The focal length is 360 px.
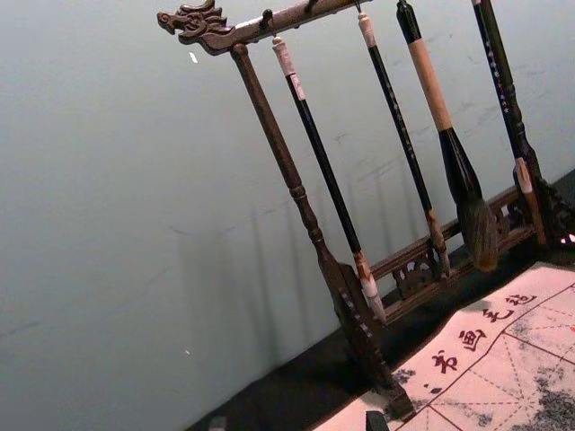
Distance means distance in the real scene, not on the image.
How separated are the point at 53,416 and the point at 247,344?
0.608ft

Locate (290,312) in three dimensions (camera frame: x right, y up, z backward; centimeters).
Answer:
(0.2, -11.2, -38.6)

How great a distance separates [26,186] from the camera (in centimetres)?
30.9

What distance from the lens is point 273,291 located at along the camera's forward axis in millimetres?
379

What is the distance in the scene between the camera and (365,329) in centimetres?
25.0

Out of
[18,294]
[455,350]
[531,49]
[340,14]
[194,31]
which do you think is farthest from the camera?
[531,49]

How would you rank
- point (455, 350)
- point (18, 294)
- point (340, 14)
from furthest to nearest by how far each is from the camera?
point (340, 14)
point (18, 294)
point (455, 350)

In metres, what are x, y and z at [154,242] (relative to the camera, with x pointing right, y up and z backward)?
(-0.130, -0.032, -0.343)

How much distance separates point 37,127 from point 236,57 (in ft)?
0.665

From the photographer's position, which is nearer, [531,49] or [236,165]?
[236,165]

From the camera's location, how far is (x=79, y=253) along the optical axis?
1.057 ft

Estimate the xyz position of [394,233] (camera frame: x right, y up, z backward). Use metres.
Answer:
(0.129, -0.029, -0.430)

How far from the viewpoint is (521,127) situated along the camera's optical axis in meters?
0.297

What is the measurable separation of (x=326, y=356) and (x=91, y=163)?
286 millimetres

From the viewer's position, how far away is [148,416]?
0.346 meters

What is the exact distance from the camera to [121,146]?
0.332 meters

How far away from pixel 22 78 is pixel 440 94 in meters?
0.349

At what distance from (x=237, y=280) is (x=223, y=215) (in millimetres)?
70

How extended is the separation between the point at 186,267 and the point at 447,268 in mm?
241

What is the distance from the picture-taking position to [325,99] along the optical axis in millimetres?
396

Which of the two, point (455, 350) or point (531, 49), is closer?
point (455, 350)

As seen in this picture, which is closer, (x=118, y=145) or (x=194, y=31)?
(x=194, y=31)

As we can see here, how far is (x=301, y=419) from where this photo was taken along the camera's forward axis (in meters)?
0.283
